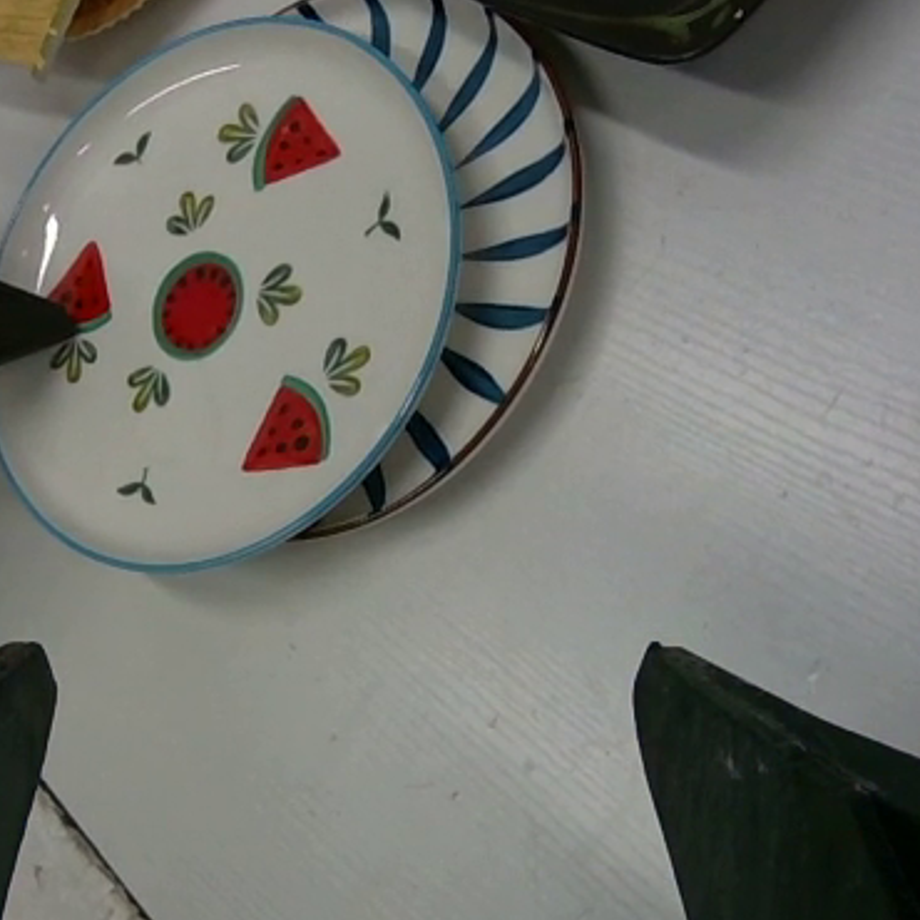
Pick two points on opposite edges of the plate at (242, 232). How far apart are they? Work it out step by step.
True size ≈ 20.7 cm
Edges: (202, 565), (247, 19)
Size in pixels = √((247 − 202)² + (565 − 19)²) = 548 px
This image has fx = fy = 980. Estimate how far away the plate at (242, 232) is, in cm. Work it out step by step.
Depth = focal length × true size / size in pixels = 980 × 20.7 / 548 = 37.0 cm
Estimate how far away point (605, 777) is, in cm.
27.8
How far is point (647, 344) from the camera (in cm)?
28.6
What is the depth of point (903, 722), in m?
0.238
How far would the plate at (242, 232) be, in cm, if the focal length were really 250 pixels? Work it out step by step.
Depth = focal length × true size / size in pixels = 250 × 20.7 / 548 = 9.4 cm
